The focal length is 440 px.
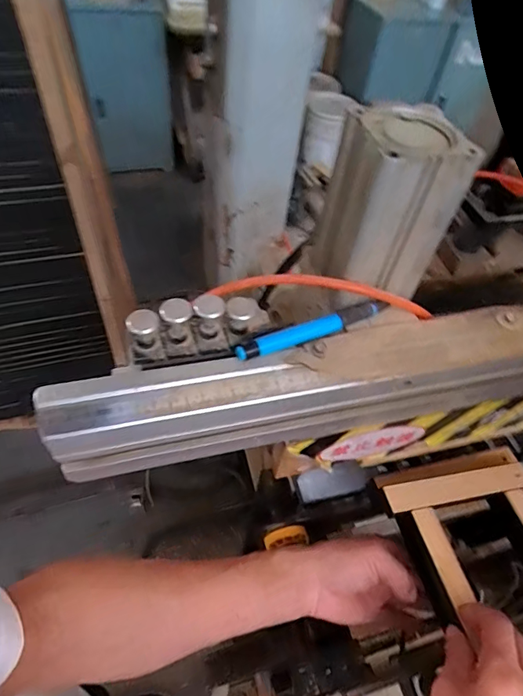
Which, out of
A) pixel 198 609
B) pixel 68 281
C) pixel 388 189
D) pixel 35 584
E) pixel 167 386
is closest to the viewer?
pixel 388 189

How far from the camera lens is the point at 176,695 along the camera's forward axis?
1.165 metres

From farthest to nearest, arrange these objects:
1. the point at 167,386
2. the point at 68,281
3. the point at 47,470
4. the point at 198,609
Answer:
the point at 47,470 → the point at 68,281 → the point at 198,609 → the point at 167,386

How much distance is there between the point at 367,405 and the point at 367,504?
0.692 ft

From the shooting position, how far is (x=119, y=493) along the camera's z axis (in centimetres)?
143.0

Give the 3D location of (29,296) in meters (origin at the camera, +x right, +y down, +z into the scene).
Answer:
(-0.342, -0.077, 0.650)

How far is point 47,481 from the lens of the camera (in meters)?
1.504

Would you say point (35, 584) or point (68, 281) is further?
point (68, 281)

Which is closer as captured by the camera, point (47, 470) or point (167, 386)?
point (167, 386)

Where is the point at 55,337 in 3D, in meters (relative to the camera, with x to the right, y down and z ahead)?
(-0.344, -0.018, 0.735)

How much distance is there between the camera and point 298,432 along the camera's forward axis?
34.8 cm

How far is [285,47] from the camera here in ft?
2.040

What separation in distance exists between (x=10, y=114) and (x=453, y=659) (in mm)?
654

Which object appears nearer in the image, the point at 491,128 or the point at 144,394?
the point at 144,394

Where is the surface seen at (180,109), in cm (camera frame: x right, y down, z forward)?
(-47.0, -137.6, 254.0)

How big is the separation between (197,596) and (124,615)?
2.38 inches

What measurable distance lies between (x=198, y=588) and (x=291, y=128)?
710mm

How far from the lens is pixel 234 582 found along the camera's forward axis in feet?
1.290

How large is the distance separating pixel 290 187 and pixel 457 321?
2.041 feet

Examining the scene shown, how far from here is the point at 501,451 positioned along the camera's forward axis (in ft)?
1.734

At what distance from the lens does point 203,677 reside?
1.182 metres

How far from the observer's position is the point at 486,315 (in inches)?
13.56

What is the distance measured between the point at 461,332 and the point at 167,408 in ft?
0.726
